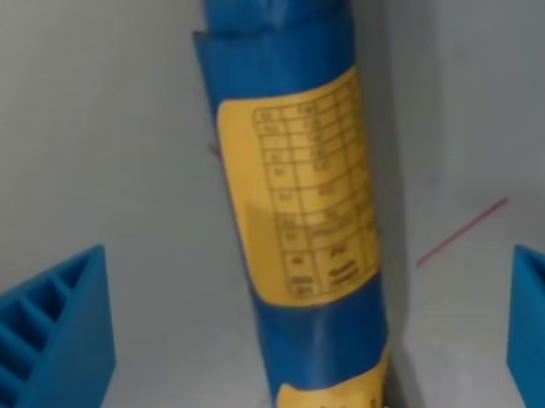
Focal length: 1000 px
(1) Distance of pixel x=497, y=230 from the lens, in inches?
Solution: roughly 10.1 in
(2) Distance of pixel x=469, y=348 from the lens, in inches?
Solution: roughly 10.5 in
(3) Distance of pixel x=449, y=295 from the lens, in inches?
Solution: roughly 10.3 in
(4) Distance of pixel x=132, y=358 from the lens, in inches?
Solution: roughly 10.6 in
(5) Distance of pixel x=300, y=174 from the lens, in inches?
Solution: roughly 8.5 in
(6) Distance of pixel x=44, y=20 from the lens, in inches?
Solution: roughly 9.5 in
